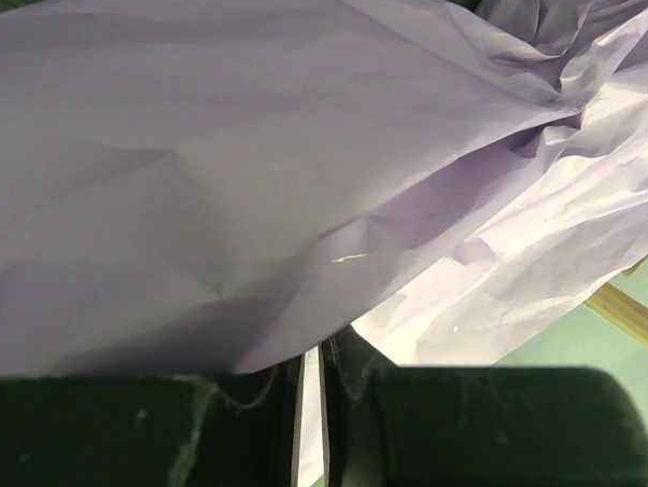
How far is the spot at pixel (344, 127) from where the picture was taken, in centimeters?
9.0 centimeters
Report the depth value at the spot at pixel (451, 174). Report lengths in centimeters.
12.0 centimeters
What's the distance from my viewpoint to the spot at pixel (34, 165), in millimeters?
77 millimeters
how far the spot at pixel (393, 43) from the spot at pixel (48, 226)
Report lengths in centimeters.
8.7 centimeters
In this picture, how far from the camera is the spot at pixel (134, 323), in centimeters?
7.7 centimeters
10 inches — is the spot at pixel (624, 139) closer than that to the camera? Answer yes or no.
yes
